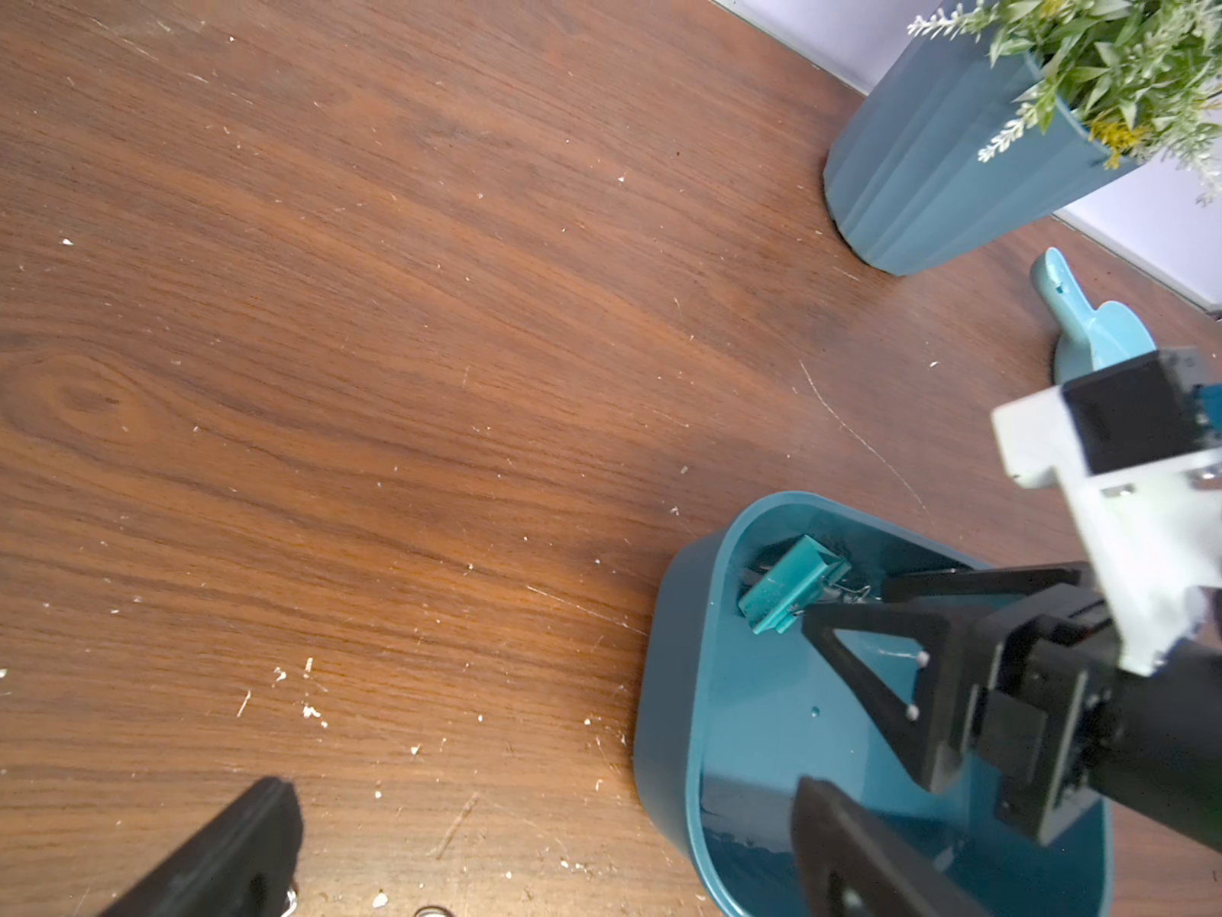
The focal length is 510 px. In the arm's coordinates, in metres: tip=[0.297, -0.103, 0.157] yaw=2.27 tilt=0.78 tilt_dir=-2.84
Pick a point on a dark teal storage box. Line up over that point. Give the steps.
Dark teal storage box: at (753, 717)
Where the gripper would land: (423, 690)
Offset right in the image ≈ 0.171 m
Offset up in the image ≈ -0.019 m
Image right, in the arm's axes = (cos(yaw), sin(yaw)) = (cos(2.27), sin(2.27)) = (-0.644, 0.765)
Image up, in the arm's axes = (-sin(yaw), cos(yaw)) = (-0.765, -0.644)
Move = offset right × image right + offset up × image up = 0.171 × (-0.644, 0.765) + (-0.019) × (-0.765, -0.644) = (-0.096, 0.143) m
Target = tip + move = (0.297, -0.103) + (-0.096, 0.143) = (0.201, 0.040) m
Distance to move = √((-0.096)² + 0.143²) = 0.172 m
Lined up already (within 0.02 m)? 0.172 ≥ 0.02, so no
